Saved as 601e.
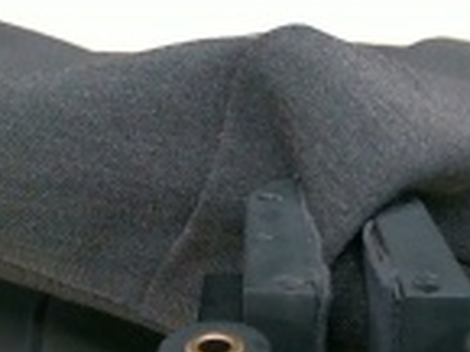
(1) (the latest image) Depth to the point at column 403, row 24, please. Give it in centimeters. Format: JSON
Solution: {"answer_cm": 31.7}
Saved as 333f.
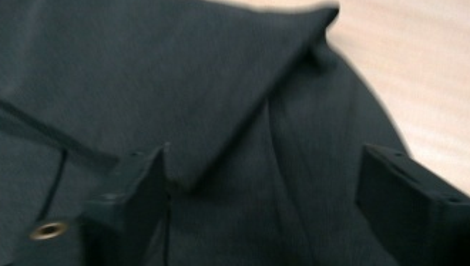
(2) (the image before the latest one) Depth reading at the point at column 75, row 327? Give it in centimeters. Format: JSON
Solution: {"answer_cm": 20.0}
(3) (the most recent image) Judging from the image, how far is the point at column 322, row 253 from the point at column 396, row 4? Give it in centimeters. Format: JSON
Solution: {"answer_cm": 19.1}
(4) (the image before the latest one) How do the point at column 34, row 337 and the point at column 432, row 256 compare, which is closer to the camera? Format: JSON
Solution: {"answer": "point at column 432, row 256"}
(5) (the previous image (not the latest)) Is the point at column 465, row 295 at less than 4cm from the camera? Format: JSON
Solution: {"answer": false}
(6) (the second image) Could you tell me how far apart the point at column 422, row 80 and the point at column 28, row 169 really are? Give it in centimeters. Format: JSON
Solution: {"answer_cm": 25.1}
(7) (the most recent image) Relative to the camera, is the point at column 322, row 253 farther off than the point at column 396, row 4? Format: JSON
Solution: {"answer": false}
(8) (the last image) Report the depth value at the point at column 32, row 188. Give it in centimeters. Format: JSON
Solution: {"answer_cm": 17.5}
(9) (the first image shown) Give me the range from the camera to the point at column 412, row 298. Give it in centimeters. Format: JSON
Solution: {"answer_cm": 7.6}
